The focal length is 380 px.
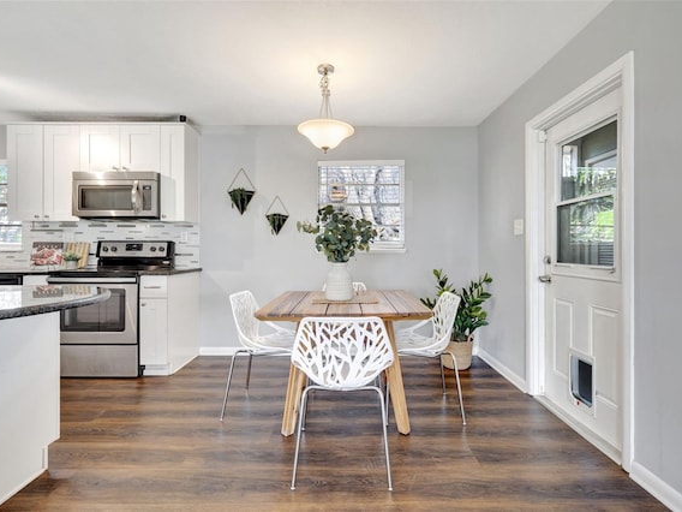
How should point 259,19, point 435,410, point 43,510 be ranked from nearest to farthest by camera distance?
point 43,510
point 259,19
point 435,410

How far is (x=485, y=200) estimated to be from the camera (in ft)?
12.2

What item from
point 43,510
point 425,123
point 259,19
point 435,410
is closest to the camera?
point 43,510

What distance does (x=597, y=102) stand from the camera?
2.12 meters

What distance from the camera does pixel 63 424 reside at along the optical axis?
2366 mm

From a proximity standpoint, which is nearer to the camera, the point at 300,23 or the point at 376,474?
the point at 376,474

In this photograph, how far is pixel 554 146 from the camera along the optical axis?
8.57ft

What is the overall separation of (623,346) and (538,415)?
872 millimetres

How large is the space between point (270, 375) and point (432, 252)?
1976 millimetres

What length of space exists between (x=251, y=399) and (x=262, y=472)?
0.93m

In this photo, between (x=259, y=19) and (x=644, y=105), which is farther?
(x=259, y=19)

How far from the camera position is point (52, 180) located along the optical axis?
359 centimetres

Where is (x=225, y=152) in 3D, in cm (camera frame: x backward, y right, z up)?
(-393, -118, 106)

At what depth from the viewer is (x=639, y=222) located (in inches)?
67.7

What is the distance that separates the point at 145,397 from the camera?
2.82m

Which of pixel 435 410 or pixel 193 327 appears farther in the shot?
pixel 193 327

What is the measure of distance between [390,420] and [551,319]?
4.34 ft

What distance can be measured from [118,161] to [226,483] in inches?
120

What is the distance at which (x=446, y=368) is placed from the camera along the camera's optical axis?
3.45 metres

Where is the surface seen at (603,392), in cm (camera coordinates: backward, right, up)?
(-208, 144, -75)

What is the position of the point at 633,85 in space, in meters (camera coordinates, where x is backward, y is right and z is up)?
(-1.75, 1.36, 0.79)

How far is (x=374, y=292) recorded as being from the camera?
2.97 m

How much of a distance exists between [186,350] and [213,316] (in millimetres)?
424
